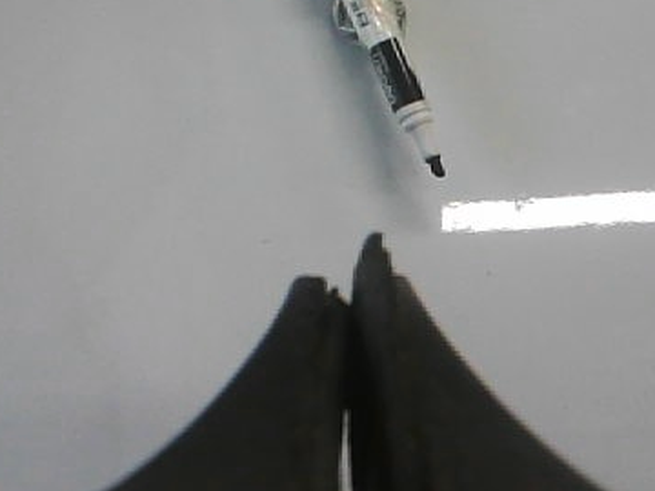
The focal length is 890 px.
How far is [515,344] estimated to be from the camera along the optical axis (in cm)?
36.5

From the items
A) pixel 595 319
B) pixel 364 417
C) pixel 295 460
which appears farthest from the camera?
pixel 595 319

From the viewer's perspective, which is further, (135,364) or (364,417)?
(135,364)

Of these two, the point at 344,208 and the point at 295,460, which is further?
the point at 344,208

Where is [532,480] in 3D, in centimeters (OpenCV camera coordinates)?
(1.7, 1.9, 7.6)

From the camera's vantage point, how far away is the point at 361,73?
1.236 feet

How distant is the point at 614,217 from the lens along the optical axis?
366 millimetres

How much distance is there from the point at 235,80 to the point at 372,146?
0.215 ft

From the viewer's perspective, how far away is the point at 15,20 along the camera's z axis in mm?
386

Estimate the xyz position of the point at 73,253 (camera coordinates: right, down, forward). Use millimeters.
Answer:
(-105, 3, 378)

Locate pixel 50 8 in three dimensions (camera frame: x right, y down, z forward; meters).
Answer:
(-0.121, -0.104, 0.386)

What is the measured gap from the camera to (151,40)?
0.383m

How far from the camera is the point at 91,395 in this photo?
37.4 cm

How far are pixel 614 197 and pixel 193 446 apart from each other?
0.315 meters

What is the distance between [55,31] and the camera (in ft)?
1.264

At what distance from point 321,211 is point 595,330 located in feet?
0.397

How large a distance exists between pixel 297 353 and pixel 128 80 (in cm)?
30.3

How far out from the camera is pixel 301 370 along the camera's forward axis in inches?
3.85

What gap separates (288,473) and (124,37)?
1.106 ft

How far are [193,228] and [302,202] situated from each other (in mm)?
47

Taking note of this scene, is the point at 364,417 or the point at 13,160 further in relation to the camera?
the point at 13,160

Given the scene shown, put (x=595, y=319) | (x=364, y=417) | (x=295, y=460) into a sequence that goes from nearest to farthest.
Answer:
(x=295, y=460)
(x=364, y=417)
(x=595, y=319)

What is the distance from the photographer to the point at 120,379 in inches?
14.72
